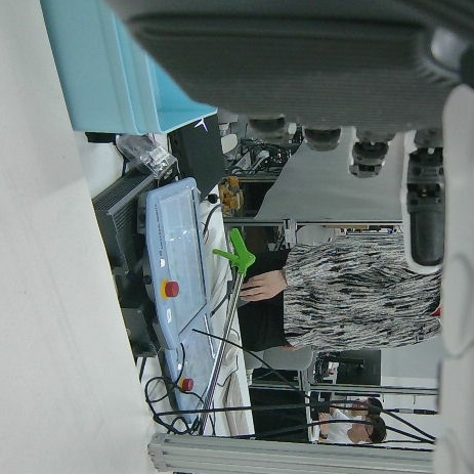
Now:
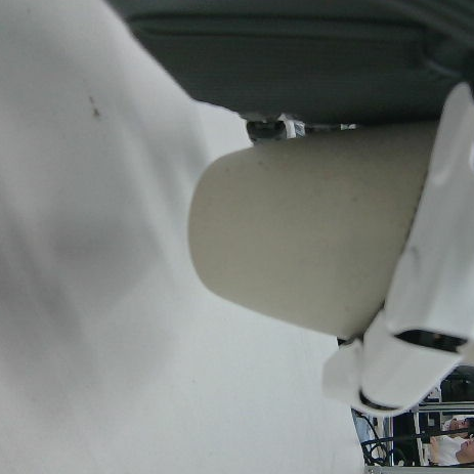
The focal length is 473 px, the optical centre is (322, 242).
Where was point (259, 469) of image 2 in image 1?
out of view
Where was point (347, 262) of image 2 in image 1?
out of view
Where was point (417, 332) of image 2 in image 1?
out of view
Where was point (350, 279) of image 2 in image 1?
out of view
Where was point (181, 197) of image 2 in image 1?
out of view
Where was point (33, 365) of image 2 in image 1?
out of view
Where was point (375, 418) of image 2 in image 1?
[209, 394]
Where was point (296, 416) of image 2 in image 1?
[43, 390]
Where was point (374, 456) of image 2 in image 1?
[176, 425]
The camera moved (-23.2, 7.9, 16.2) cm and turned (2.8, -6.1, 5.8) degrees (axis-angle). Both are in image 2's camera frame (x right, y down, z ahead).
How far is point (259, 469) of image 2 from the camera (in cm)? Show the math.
Match in image 1: out of view, so can't triangulate
Estimated depth: about 34.3 cm
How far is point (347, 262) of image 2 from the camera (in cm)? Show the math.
Match in image 1: out of view, so can't triangulate
Estimated depth: about 11.6 cm
